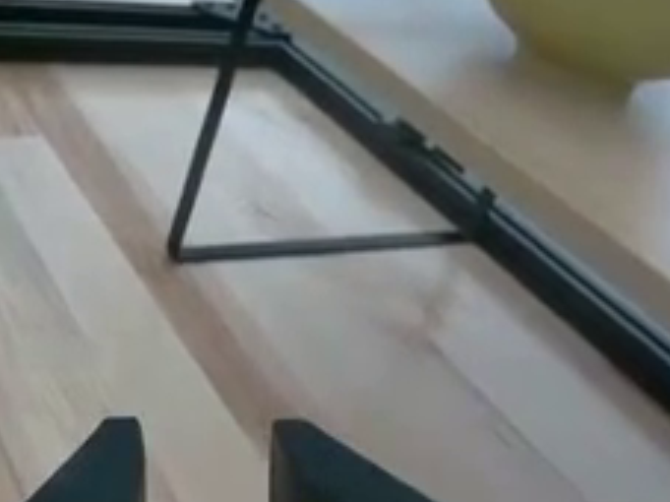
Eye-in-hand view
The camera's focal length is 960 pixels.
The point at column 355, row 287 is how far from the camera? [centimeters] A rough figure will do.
52 centimeters

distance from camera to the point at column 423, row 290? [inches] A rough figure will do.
21 inches

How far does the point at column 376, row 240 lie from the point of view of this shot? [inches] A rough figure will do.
23 inches

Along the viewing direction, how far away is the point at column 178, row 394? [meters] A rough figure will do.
0.40 meters

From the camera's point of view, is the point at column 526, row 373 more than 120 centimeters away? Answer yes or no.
No

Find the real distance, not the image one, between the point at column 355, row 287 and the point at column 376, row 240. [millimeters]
57 millimeters

